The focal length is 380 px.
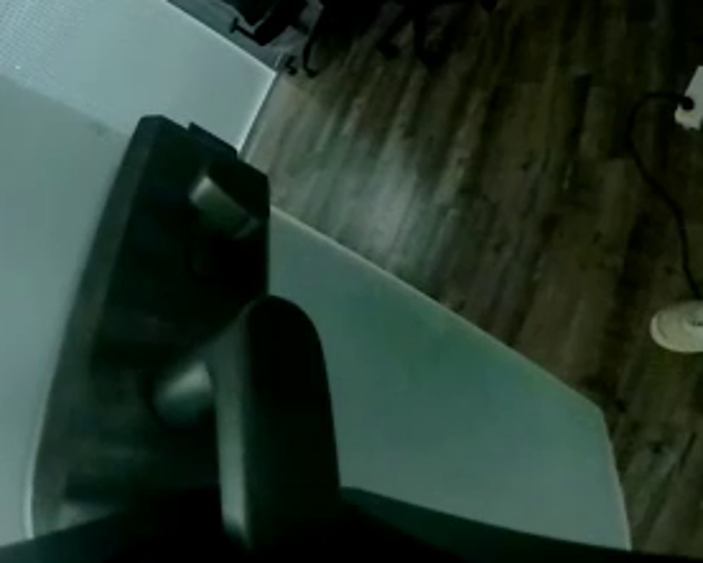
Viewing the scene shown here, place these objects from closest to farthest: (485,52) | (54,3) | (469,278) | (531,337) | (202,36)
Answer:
(531,337)
(469,278)
(485,52)
(54,3)
(202,36)

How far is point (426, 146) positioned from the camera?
1531mm

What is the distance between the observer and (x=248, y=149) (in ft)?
9.708

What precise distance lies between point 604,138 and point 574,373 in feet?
2.202

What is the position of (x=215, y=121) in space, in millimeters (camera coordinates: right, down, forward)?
(-1036, -1288, 2790)

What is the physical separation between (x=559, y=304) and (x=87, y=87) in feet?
9.737

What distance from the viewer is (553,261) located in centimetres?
103.5

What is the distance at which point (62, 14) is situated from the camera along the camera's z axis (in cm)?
189.8

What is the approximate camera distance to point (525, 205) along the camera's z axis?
1146 mm

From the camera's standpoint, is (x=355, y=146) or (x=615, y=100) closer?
(x=615, y=100)

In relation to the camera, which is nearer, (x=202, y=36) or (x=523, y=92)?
(x=523, y=92)

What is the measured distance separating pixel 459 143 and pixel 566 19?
0.637 metres

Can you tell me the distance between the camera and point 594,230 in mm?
979

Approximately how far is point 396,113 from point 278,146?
1.071 metres

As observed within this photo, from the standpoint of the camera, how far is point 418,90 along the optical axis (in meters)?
1.677

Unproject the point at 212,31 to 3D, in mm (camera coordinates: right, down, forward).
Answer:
(-1019, -2001, 2622)

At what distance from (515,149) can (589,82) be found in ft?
1.070

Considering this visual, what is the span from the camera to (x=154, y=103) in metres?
2.459

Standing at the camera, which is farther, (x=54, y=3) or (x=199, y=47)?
(x=199, y=47)

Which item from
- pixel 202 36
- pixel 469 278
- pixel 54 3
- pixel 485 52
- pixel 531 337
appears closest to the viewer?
pixel 531 337

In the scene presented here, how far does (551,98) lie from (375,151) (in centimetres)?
79.7

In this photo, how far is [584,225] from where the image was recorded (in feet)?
3.290

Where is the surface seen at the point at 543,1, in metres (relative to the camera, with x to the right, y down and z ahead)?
(0.805, -1.113, 1.328)
